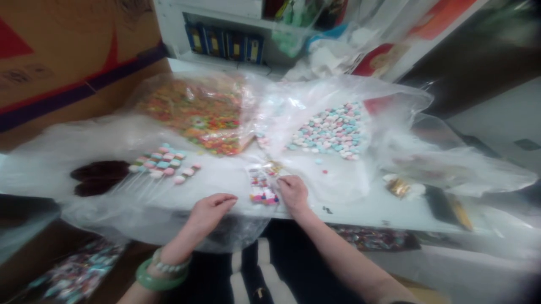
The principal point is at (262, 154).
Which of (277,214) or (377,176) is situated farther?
(377,176)

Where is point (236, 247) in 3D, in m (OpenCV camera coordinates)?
(-0.057, 0.272, 0.295)

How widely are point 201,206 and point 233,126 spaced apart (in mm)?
399

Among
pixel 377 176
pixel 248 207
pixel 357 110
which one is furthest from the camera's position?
pixel 357 110

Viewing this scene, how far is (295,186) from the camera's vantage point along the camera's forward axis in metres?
0.351

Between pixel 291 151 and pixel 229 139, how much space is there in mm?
246

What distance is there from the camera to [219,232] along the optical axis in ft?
1.038

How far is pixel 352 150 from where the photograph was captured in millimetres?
573

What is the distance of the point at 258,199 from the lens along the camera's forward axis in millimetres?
392

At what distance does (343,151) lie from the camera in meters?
0.578

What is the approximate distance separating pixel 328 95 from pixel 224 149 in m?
0.447

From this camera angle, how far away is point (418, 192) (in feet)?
1.664

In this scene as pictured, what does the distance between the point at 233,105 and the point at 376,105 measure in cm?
61.2

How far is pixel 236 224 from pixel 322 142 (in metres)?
0.511

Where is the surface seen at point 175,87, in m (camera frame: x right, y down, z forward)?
(-0.364, -0.364, 0.560)

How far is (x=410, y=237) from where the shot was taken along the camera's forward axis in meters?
0.638

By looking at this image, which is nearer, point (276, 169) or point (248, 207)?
point (248, 207)

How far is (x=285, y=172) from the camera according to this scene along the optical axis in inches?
18.63

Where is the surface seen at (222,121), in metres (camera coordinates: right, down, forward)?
(-0.170, -0.183, 0.569)

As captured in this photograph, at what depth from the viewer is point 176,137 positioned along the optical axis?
0.471m

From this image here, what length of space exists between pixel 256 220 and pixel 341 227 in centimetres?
49.7

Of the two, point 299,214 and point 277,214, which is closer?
point 299,214

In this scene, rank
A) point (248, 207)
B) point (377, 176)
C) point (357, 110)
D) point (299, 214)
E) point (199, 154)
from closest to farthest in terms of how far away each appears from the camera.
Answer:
point (299, 214)
point (248, 207)
point (199, 154)
point (377, 176)
point (357, 110)
